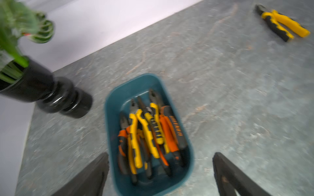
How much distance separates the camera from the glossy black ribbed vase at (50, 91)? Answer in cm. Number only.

27.9

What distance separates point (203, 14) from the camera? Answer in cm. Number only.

44.0

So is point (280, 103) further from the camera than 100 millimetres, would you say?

Yes.

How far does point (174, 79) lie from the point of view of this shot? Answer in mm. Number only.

348

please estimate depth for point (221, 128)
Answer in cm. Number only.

26.5

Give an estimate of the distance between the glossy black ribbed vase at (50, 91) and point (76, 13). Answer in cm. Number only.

30.2

